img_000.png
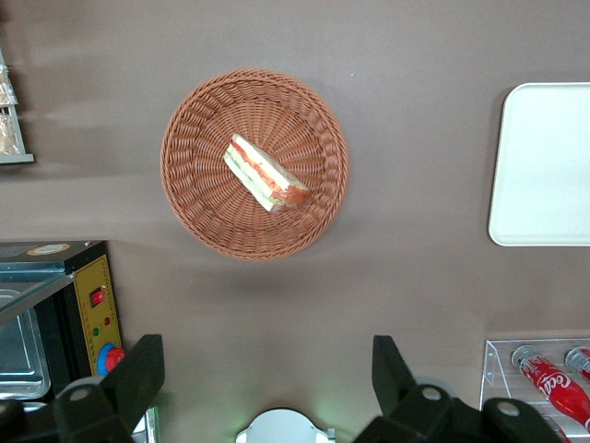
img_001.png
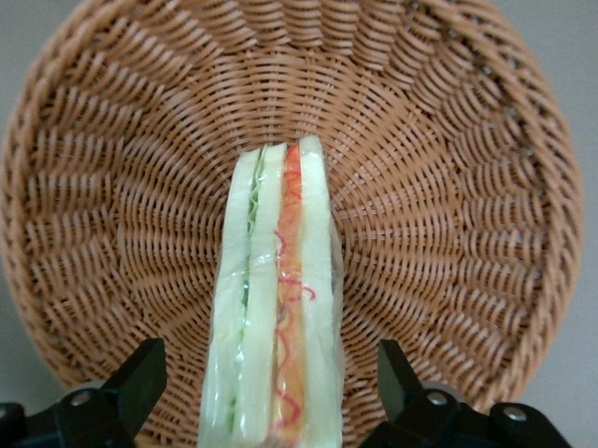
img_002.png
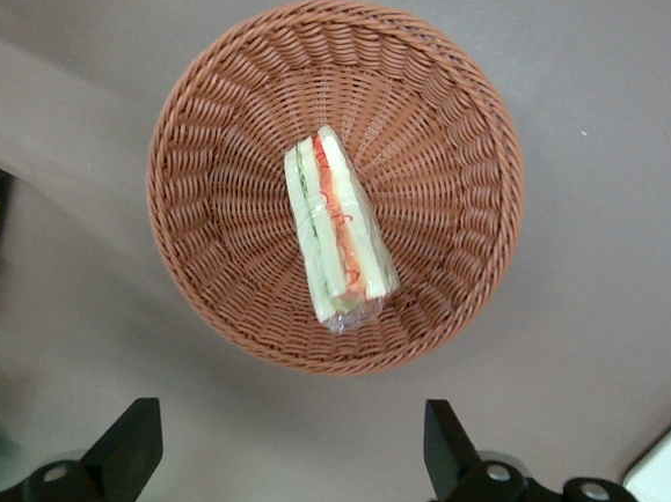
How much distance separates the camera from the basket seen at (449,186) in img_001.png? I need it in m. The camera sees the basket seen at (449,186) in img_001.png at a depth of 0.211 metres.
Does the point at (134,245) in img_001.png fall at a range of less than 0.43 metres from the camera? Yes
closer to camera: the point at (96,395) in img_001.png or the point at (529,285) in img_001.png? Between the point at (96,395) in img_001.png and the point at (529,285) in img_001.png, the lens is nearest to the point at (96,395) in img_001.png.
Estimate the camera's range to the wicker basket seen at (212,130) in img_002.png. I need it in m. Relative to the camera, the wicker basket seen at (212,130) in img_002.png sits at a depth of 0.375 metres.
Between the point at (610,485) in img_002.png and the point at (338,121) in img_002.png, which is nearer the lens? Weighing the point at (338,121) in img_002.png against the point at (610,485) in img_002.png for camera distance, the nearer is the point at (610,485) in img_002.png.
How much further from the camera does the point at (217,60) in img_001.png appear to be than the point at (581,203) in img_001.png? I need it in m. Behind the point at (581,203) in img_001.png, at a greater camera distance, sits the point at (217,60) in img_001.png, by 0.037 metres.
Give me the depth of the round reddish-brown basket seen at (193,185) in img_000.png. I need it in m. The round reddish-brown basket seen at (193,185) in img_000.png sits 0.600 metres from the camera.
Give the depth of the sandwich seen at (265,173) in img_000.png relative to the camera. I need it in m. The range from the camera to the sandwich seen at (265,173) in img_000.png is 0.503 metres.
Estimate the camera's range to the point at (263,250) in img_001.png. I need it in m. The estimated depth of the point at (263,250) in img_001.png from the camera is 0.157 metres.
